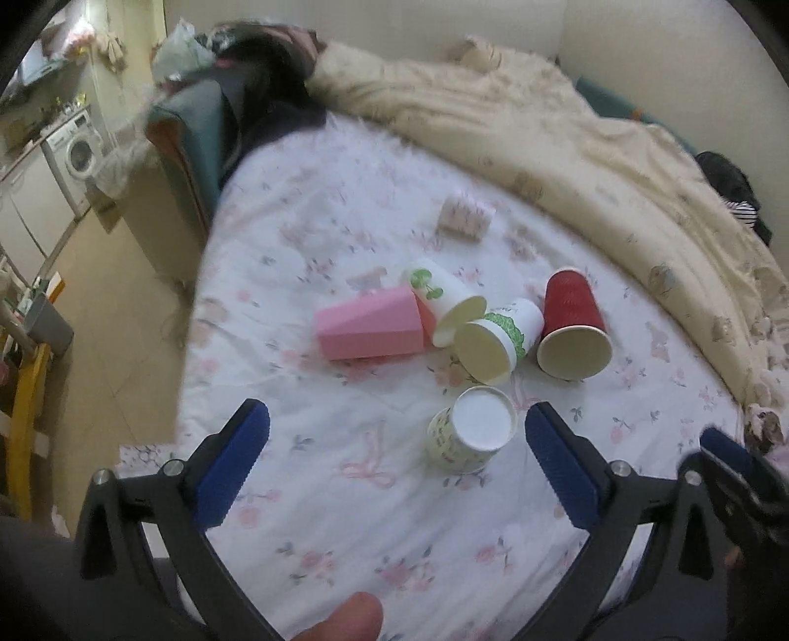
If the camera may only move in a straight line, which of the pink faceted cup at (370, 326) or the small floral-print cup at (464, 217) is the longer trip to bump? The small floral-print cup.
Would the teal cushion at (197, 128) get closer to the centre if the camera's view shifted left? Yes.
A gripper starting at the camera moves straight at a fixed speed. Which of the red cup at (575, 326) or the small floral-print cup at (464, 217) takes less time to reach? The red cup.
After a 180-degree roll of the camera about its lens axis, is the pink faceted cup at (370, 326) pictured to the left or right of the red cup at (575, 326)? Right.
